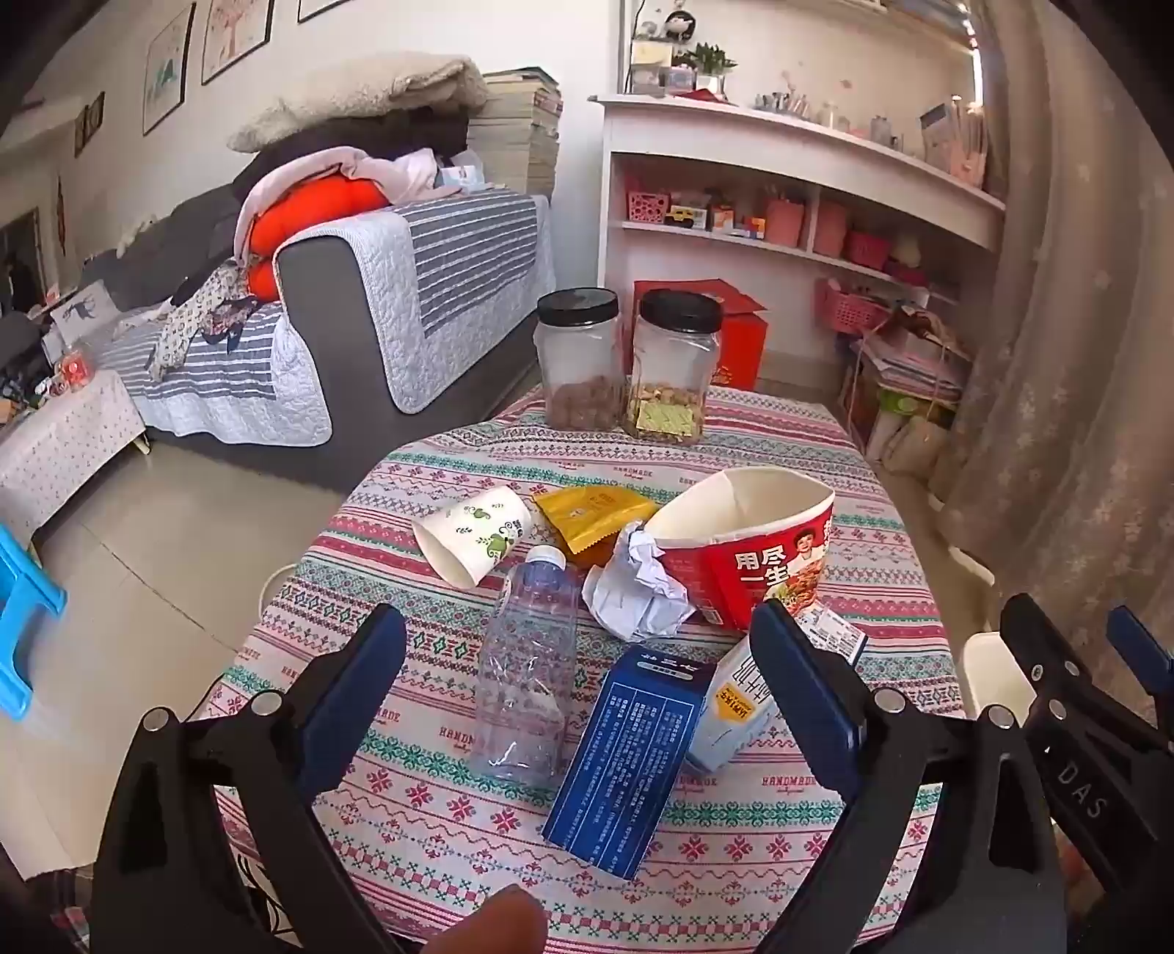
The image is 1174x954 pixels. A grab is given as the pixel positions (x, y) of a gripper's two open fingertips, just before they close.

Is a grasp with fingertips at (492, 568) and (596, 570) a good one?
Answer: No

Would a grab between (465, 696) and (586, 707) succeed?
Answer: Yes

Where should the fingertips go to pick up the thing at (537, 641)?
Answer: [[474, 654], [591, 667]]

